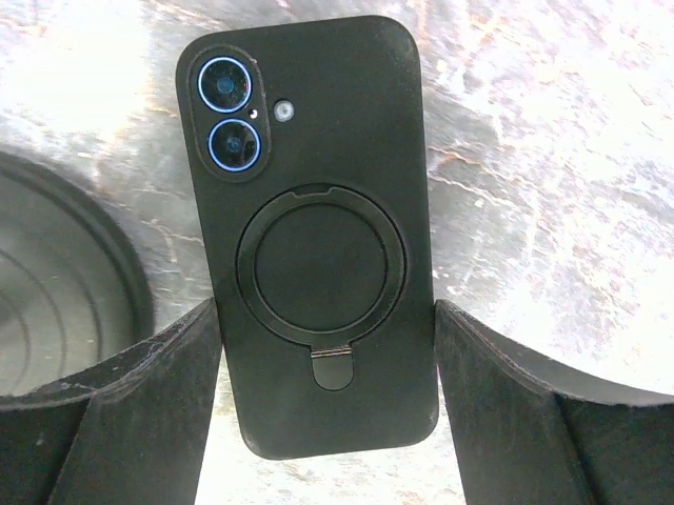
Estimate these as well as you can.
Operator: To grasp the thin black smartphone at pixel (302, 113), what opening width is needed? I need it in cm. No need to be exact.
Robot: I'd put it at 7cm.
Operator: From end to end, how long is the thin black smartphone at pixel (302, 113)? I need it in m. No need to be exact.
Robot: 0.15m or so.
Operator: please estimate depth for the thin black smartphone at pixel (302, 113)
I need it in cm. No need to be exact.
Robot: That's 13cm.
